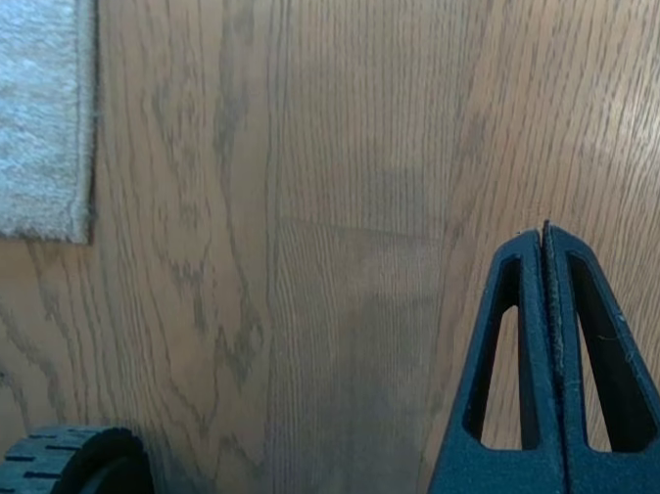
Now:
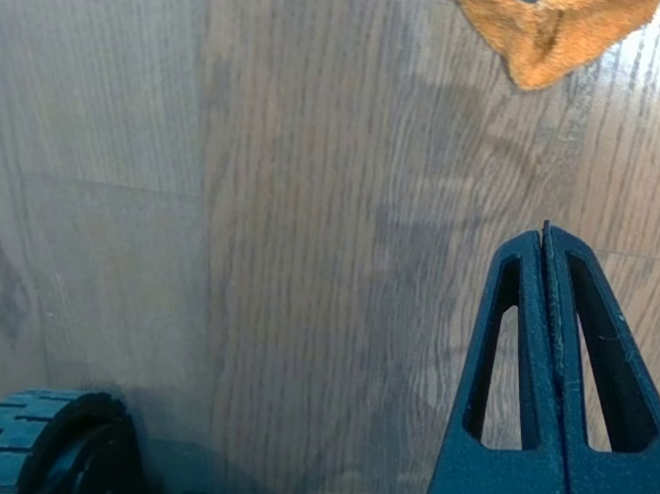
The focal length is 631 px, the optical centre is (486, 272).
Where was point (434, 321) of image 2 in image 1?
[651, 354]
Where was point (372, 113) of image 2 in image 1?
[611, 162]
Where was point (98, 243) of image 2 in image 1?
[341, 283]
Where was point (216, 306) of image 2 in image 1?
[445, 343]
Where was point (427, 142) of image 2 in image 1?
[658, 187]
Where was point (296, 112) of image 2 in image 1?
[541, 162]
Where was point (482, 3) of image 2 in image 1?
out of view
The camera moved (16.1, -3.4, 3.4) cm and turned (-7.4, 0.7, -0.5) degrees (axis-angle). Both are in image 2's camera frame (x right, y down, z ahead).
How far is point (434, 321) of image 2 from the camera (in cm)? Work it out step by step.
In image 1: (651, 354)
Lens distortion: small
Without the rotation = (651, 354) rotated by (7.4, -0.7, 0.5) degrees = (641, 273)
Disparity in x = 641 - 434 = 207 px
Pixels from centre = 641 - 486 = 155 px
Depth = (focal length * move right - pixels from centre * move ahead) / disparity = (631 * 16.1 - 155 * 3.4) / 207 = (10159.1 - 527) / 207 = 9632.1 / 207 = 46.5 cm
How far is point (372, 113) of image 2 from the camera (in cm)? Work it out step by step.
In image 1: (611, 162)
Lens distortion: small
Without the rotation = (611, 162) rotated by (7.4, -0.7, 0.5) degrees = (608, 77)
Disparity in x = 608 - 372 = 236 px
Pixels from centre = 608 - 486 = 122 px
Depth = (focal length * move right - pixels from centre * move ahead) / disparity = (631 * 16.1 - 122 * 3.4) / 236 = (10159.1 - 414.8) / 236 = 9744.3 / 236 = 41.3 cm
